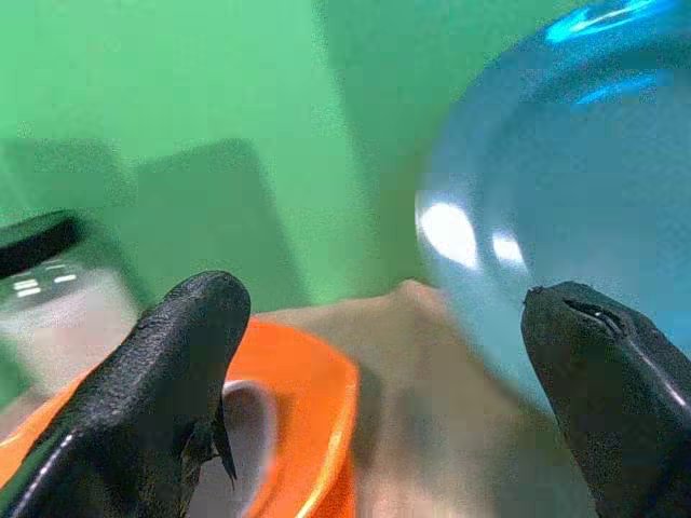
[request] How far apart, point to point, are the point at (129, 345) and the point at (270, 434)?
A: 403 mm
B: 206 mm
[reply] B
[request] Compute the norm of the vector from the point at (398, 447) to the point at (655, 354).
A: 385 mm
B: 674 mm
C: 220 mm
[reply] C
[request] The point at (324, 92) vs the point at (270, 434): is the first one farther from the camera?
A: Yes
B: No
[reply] A
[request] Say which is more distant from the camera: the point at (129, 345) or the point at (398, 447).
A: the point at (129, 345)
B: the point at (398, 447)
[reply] B
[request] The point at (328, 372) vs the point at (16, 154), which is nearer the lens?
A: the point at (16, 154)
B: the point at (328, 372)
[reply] B
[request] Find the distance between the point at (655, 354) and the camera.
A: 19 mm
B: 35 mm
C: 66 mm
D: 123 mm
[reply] C
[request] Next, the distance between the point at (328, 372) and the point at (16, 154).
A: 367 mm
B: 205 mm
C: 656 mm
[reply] A
